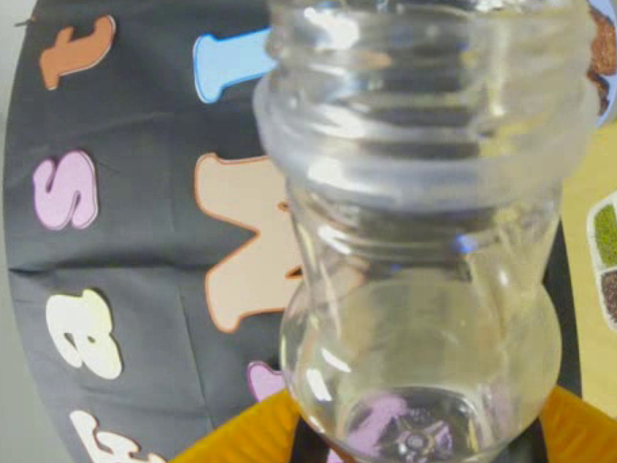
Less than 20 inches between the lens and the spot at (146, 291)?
no
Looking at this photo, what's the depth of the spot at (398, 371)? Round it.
4 inches
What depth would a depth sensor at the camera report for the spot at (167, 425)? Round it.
36 inches
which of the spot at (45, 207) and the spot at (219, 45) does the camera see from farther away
the spot at (45, 207)
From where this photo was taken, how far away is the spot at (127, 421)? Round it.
37 inches
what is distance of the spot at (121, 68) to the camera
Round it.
38 inches
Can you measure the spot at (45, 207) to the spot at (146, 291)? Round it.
17 inches
